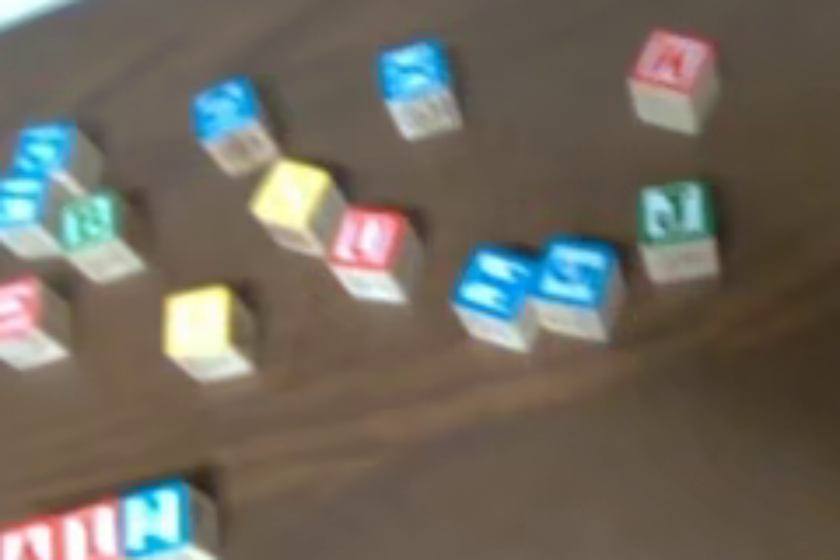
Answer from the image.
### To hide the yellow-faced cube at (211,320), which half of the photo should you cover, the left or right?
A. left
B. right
A. left

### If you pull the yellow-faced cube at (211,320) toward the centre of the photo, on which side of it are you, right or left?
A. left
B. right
B. right

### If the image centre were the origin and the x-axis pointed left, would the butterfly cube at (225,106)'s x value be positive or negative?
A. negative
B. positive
B. positive

